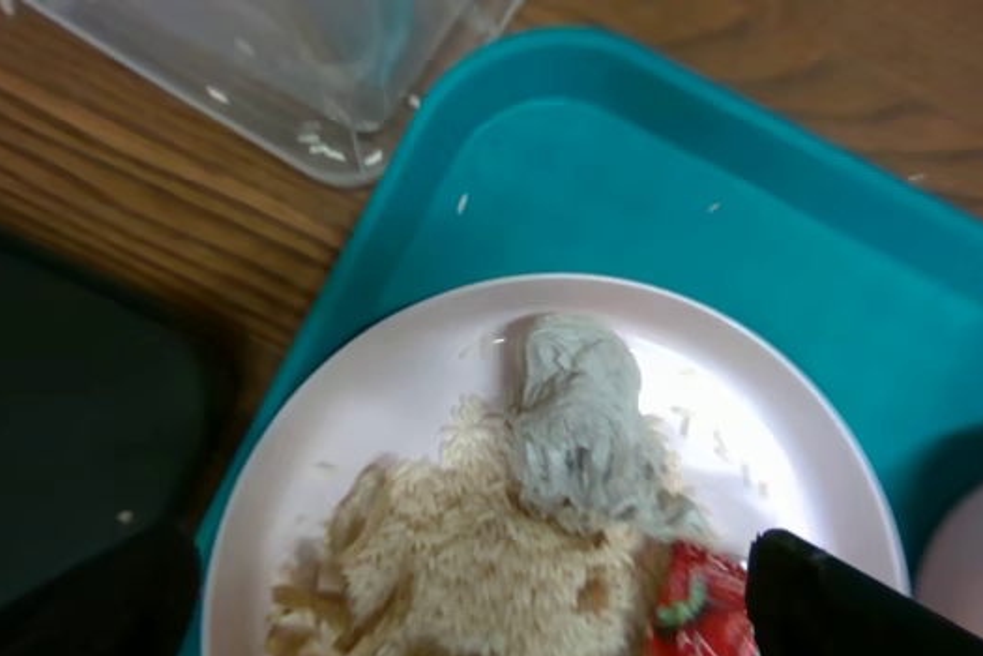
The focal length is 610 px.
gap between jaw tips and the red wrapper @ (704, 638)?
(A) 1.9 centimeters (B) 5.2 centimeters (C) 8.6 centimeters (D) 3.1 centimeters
C

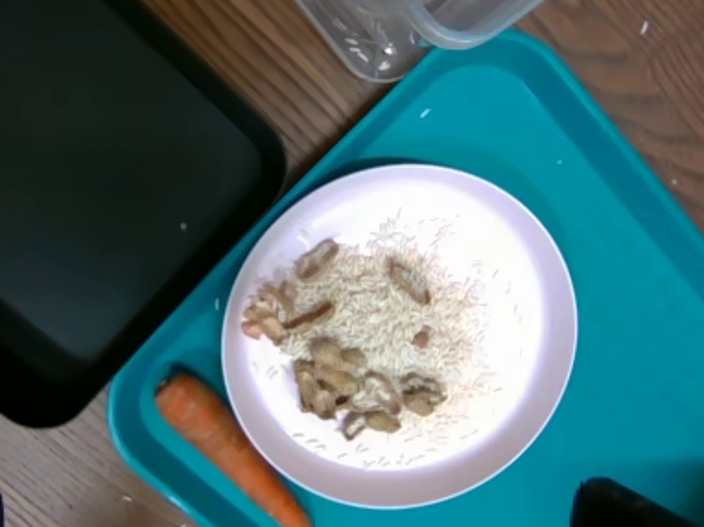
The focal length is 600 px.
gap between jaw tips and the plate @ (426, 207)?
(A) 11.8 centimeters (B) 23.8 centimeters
B

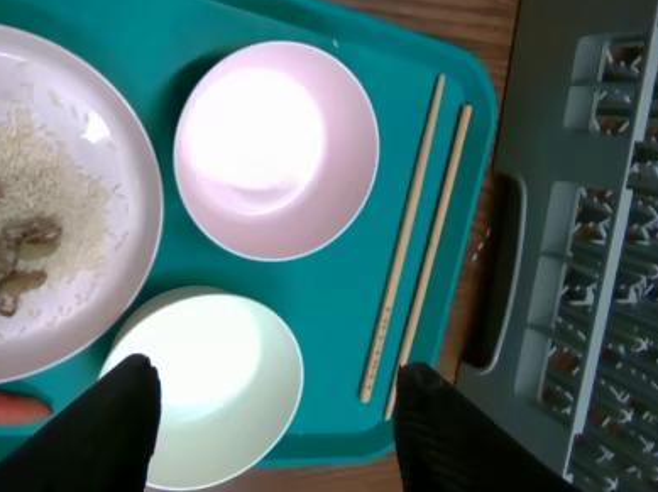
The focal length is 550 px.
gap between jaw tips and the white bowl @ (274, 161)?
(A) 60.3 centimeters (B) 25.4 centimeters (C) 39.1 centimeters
B

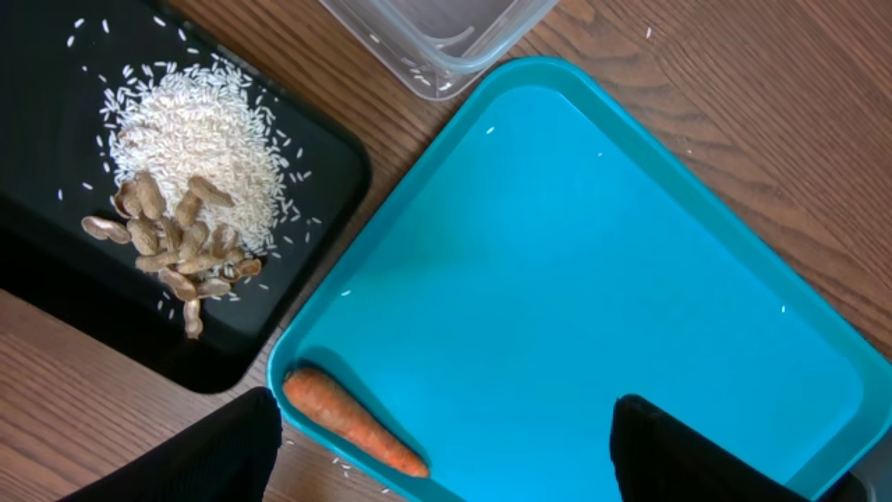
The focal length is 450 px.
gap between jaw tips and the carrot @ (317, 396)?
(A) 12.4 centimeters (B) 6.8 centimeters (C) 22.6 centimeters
C

